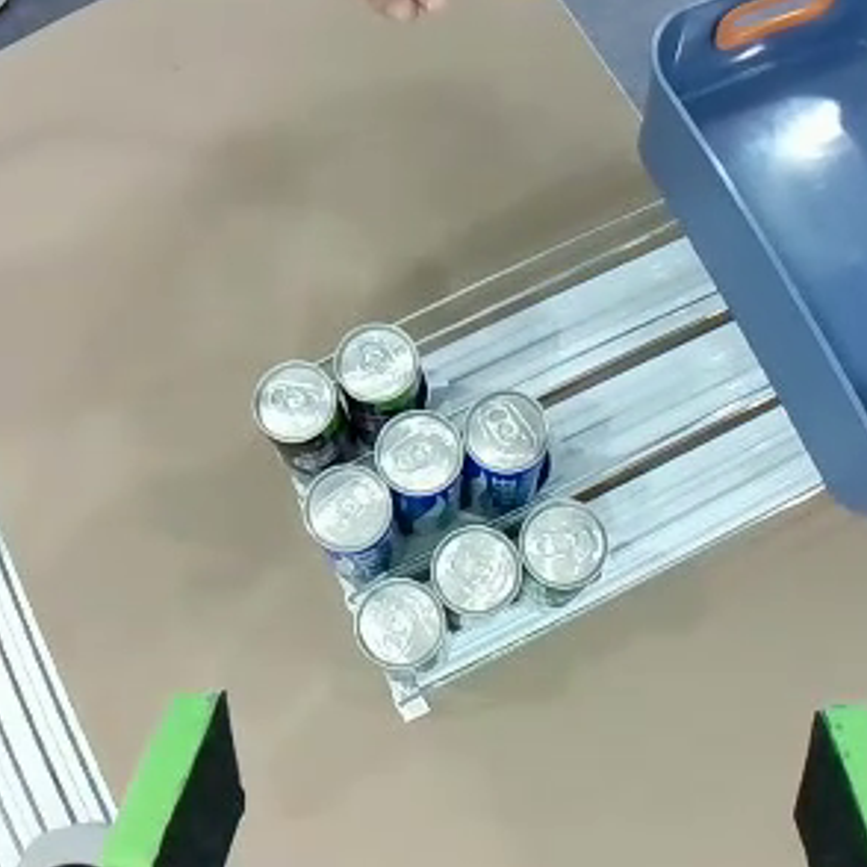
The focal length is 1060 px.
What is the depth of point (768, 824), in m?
0.694
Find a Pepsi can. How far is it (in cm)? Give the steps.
Position in the image: (417, 455)
Endpoints: (378, 471), (461, 471)
Size in the image = 461 − 378 = 83 px
Real size ≈ 4.7 cm
Depth = focal length × real size / size in the image = 1060 × 4.7 / 83 = 60.0 cm
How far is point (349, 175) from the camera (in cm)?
82.1
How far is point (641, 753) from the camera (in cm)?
70.7
